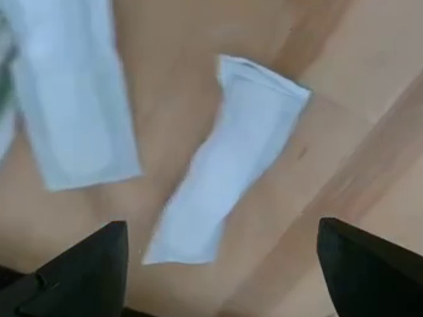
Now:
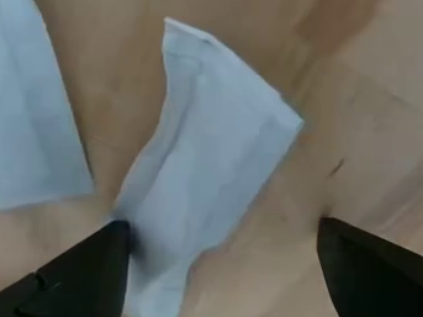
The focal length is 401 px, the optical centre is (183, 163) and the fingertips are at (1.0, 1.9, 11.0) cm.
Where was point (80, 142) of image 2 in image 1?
[134, 139]
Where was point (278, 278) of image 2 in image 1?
[268, 238]
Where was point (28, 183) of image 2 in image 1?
[99, 167]
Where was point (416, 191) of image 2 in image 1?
[357, 168]
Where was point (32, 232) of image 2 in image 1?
[95, 205]
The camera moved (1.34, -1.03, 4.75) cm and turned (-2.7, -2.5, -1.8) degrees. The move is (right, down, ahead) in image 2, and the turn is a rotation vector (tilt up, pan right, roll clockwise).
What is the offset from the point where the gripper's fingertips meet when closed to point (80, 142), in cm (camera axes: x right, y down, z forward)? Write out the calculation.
Match in image 1: (134, 139)
Lens distortion: small
Corrected for the turn = (134, 139) rotated by (2.7, 2.5, 1.8) degrees = (153, 119)
Disparity in x = 153 - 80 = 73 px
Pixels from centre = 153 - 183 = -30 px
Depth = (focal length × move right - pixels from centre × move ahead) / disparity = (401 × 1.34 - (-30) × 4.75) / 73 = (537.34 - (-142.5)) / 73 = 679.84 / 73 = 9.3 cm
Right of the camera = (x - centre x) × depth / focal length = (80 - 183) × 9.3 / 401 = -2.4 cm
Down from the camera = (y - centre y) × depth / focal length = (142 - 163) × 9.3 / 401 = -0.5 cm
From the fingertips = (right, down, depth) - fingertips = (-2.4, -0.5, 9.3) - (1.0, 1.9, 11.0) = (-3.4, -2.4, -1.7) cm
Between the fingers? no
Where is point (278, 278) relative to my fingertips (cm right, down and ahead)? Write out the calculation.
Match in image 1: (268, 238)
Lens distortion: small
Corrected for the turn = (268, 238) rotated by (2.7, 2.5, 1.8) degrees = (284, 222)
Disparity in y = 222 - 278 = -56 px
Pixels from centre = 222 - 163 = 59 px
Depth = (focal length × move down - pixels from centre × move ahead) / disparity = (401 × (-1.03) - 59 × 4.75) / (-56) = (-413.03 - 280.25) / (-56) = -693.28 / (-56) = 12.4 cm
Right of the camera = (x - centre x) × depth / focal length = (278 - 183) × 12.4 / 401 = 2.9 cm
Down from the camera = (y - centre y) × depth / focal length = (278 - 163) × 12.4 / 401 = 3.6 cm
From the fingertips = (right, down, depth) - fingertips = (2.9, 3.6, 12.4) - (1.0, 1.9, 11.0) = (1.9, 1.7, 1.4) cm
Between the fingers? no
